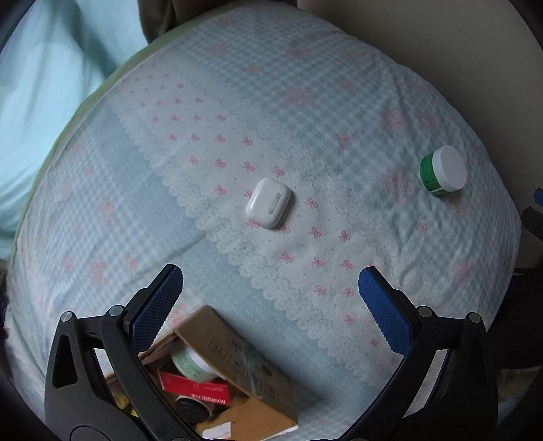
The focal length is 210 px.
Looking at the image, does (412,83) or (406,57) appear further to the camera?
(406,57)

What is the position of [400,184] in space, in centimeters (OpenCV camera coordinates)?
(19.2, -3.9, 26.8)

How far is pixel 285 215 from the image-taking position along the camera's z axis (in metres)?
0.270

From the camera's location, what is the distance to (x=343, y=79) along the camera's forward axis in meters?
0.315

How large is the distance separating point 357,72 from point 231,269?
41.5 centimetres

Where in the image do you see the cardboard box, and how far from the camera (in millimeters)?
[238, 356], 191 millimeters

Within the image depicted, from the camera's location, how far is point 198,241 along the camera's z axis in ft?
0.885

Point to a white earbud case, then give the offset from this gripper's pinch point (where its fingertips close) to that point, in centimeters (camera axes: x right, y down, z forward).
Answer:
(268, 202), offset (-0.4, -4.5, 13.1)

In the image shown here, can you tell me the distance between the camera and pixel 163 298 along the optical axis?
0.087 metres

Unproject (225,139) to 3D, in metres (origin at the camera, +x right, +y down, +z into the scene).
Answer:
(-0.067, -0.104, 0.289)

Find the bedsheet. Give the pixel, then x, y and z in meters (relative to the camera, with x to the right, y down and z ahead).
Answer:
(217, 101), at (-0.086, -0.173, 0.293)

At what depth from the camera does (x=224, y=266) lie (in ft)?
0.862

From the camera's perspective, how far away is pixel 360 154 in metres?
0.283

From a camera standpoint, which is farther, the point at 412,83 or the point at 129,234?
the point at 412,83

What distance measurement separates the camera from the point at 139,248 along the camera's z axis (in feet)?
0.842

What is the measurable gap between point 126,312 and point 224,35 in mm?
494

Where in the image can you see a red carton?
(197,390)

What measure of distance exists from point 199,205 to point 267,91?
0.211 m

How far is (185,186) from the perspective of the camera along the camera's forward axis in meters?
0.275

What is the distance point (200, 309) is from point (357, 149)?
308 millimetres

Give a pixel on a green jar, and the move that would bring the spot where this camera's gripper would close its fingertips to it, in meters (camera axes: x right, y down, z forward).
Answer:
[441, 168], offset (0.239, -0.093, 0.087)

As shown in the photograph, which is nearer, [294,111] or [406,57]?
[294,111]
